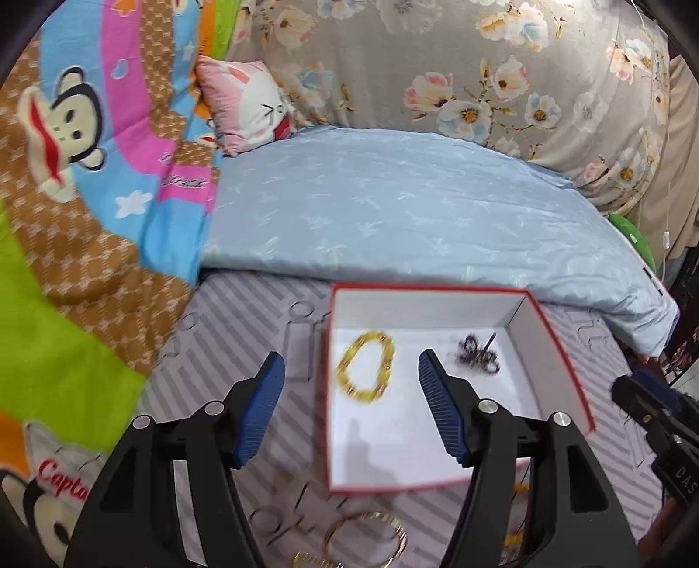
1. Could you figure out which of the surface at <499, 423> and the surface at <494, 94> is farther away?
My answer is the surface at <494, 94>.
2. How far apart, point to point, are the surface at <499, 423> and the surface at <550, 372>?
Roughly 22.5 cm in a straight line.
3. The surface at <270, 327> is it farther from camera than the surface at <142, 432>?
yes
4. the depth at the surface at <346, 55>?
The camera is 68.8 cm from the surface at <346, 55>.
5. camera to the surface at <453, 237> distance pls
Roughly 39.3 cm from the viewpoint.
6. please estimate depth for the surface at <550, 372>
Estimated at 21.0 cm.
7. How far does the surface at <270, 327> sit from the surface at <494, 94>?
About 106.1 cm.
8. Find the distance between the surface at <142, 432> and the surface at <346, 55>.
~105.4 cm
